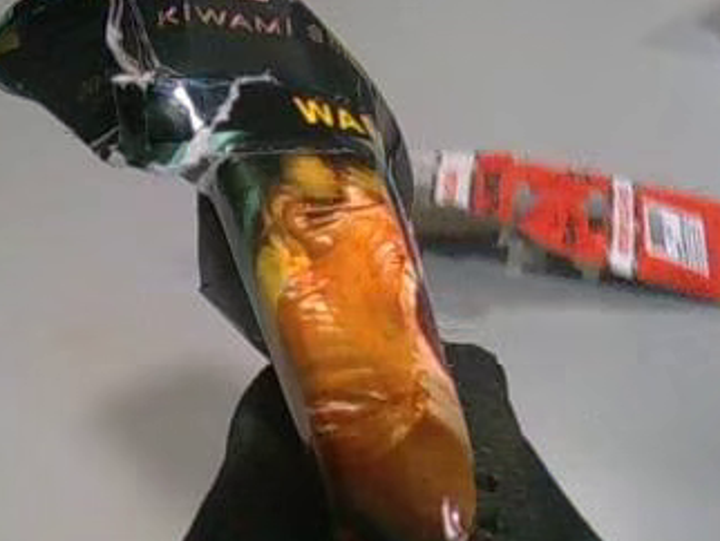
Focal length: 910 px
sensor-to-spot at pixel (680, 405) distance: 8.7 inches
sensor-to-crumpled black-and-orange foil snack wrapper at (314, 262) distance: 2.7 inches
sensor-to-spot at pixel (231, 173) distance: 2.9 inches
